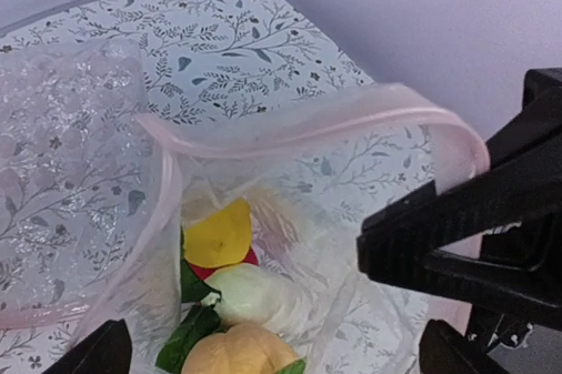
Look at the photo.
the lemon located at x=217, y=241 width across (cm): 3.8
the food located at x=231, y=362 distance to camera (cm): 18.8
measured distance the food located at x=231, y=362 to the lemon located at x=217, y=241 (cm): 9.4
the lemon located at x=217, y=241 z distance from camera (cm): 26.4
